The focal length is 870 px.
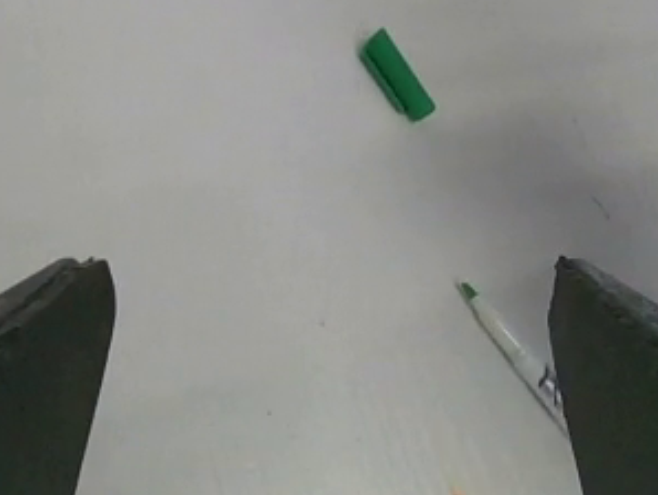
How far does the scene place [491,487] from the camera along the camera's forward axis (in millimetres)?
317

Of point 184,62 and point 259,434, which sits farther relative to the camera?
point 184,62

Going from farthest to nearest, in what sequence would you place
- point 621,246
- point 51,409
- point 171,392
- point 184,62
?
1. point 621,246
2. point 184,62
3. point 171,392
4. point 51,409

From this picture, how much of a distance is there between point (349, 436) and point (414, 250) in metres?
0.078

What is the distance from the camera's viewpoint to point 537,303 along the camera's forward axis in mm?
354

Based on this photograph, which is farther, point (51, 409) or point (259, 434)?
point (259, 434)

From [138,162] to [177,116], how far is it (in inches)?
1.01

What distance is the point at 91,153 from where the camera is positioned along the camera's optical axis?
305 mm

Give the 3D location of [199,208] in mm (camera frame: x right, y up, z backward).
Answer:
(-47, 14, -313)

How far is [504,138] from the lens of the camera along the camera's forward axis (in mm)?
380

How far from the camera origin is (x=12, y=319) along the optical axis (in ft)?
0.372

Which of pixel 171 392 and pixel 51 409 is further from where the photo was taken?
pixel 171 392

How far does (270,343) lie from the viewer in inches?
11.99

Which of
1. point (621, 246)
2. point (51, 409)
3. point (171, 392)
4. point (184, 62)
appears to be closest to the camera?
point (51, 409)

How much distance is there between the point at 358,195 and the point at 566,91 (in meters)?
0.131

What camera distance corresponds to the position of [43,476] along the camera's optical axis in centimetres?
12.1

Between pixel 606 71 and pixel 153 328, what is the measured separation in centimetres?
26.1

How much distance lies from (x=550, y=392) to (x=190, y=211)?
6.08 inches

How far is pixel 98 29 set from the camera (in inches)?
12.75

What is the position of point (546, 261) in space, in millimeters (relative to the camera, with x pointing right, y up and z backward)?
(91, -5, -363)

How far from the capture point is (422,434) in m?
0.314

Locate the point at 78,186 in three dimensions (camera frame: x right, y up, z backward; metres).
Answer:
(-0.087, 0.021, -0.299)
